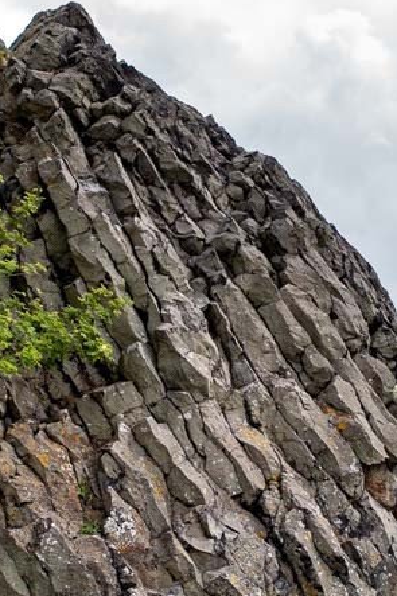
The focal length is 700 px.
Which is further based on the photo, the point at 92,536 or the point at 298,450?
the point at 298,450

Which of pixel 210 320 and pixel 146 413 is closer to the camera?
pixel 146 413

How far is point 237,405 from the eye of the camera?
23.7m

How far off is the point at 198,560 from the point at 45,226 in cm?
1373

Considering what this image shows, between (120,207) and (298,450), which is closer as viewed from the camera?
(298,450)

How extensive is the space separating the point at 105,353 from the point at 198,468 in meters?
4.57

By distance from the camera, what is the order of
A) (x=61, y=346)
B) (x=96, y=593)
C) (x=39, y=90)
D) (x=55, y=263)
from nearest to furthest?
(x=96, y=593), (x=61, y=346), (x=55, y=263), (x=39, y=90)

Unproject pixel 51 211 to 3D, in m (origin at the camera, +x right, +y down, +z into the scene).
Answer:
(-5.45, -3.14, 26.87)

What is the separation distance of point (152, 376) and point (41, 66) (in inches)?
755

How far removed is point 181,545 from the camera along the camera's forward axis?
751 inches

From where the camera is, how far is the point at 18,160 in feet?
94.0

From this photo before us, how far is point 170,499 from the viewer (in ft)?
66.2

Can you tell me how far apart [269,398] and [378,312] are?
9587 mm

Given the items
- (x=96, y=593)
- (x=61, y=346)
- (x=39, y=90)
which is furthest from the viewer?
(x=39, y=90)

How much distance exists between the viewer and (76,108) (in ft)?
104

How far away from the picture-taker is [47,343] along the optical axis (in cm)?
1975

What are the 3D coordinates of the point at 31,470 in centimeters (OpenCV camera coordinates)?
(-472, 488, 1956)

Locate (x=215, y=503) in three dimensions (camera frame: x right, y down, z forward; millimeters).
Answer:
(517, 6168, 20391)

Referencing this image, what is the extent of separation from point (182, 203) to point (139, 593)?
1837cm

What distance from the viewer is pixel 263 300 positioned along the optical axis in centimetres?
2838

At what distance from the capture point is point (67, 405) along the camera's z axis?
73.4 ft

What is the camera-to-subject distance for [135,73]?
37225mm

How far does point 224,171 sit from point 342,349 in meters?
12.2
